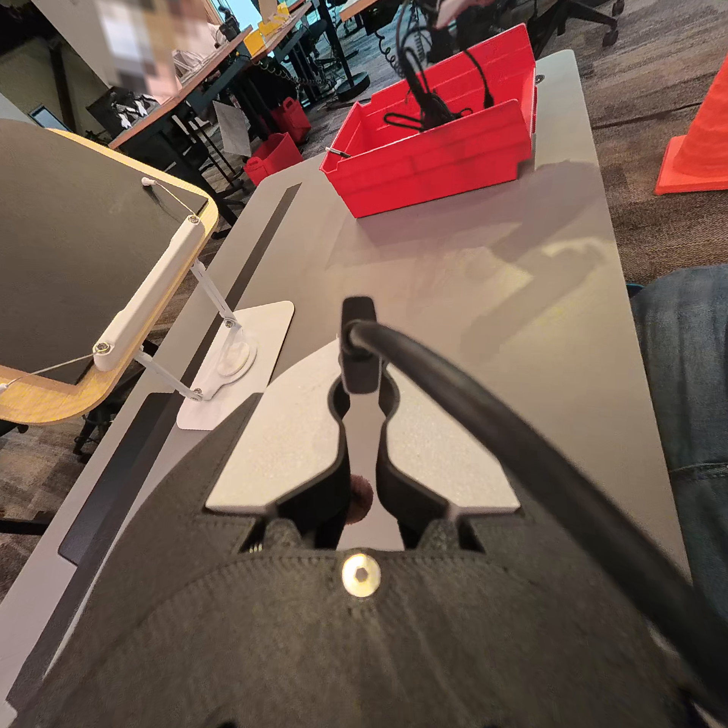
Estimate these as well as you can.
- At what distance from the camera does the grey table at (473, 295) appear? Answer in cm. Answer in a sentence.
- From the viewpoint of this photo, the grey table at (473, 295) is 36.0 cm away.
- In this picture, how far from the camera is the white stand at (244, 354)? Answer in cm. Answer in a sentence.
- The depth of the white stand at (244, 354) is 47.5 cm.
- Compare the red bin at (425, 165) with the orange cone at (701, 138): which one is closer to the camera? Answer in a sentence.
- Of the two, the red bin at (425, 165) and the orange cone at (701, 138), the one nearest the camera is the red bin.
